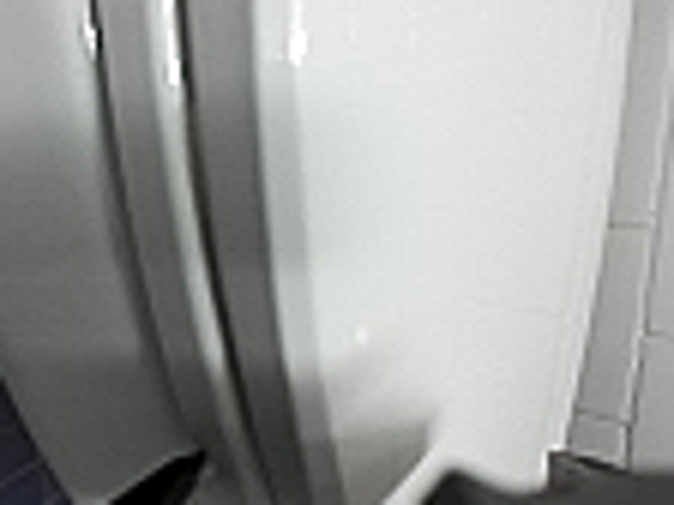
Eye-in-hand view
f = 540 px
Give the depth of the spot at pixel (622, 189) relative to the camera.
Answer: 0.413 m
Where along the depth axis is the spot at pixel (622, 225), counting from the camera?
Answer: 0.415 m
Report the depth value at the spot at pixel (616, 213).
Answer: 0.416 m
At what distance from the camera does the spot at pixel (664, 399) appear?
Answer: 0.416 m
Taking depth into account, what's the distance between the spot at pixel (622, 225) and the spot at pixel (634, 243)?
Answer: 0.015 m
